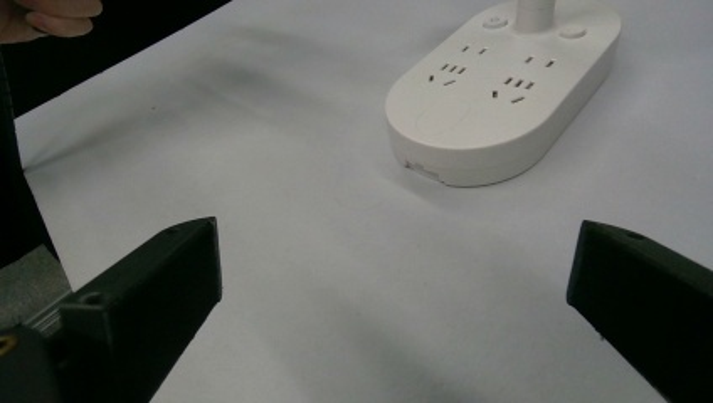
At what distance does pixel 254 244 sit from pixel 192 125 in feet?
0.57

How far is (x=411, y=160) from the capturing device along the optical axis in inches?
8.56

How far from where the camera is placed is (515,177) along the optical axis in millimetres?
207

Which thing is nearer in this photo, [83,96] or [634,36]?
[634,36]

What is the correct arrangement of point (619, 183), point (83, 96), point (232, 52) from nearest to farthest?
point (619, 183)
point (232, 52)
point (83, 96)

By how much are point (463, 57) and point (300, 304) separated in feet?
0.61

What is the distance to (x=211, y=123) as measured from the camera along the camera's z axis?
1.086 feet

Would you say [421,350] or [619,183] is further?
[619,183]

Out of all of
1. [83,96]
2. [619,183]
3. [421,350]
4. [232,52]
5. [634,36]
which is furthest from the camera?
[83,96]

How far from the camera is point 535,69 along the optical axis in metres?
0.21

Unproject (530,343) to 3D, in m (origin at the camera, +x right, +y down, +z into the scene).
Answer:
(0.073, 0.059, 0.152)

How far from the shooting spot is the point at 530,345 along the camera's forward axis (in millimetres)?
151

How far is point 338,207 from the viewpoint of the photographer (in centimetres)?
22.7

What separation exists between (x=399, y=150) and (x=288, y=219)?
0.08 meters

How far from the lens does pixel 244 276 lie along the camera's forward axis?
0.21m

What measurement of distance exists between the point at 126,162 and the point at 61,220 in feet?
0.23

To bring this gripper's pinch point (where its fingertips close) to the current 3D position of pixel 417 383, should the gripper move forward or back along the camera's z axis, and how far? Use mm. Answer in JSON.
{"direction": "forward", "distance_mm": 41}

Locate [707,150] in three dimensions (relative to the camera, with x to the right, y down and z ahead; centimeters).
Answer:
(18.1, -2.6, 18.8)

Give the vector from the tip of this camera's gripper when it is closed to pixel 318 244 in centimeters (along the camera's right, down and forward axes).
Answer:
(-3.0, 1.9, 10.1)

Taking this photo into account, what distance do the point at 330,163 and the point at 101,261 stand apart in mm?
172

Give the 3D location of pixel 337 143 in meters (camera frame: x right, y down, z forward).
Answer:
(-0.014, -0.042, 0.266)

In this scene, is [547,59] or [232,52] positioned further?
[232,52]

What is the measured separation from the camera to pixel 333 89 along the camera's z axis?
0.31 m

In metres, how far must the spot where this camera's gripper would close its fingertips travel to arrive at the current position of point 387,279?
0.08

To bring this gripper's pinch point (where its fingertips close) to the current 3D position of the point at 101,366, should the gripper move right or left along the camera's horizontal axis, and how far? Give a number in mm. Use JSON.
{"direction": "left", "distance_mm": 50}

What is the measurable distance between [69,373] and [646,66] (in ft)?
1.03

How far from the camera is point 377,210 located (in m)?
0.22
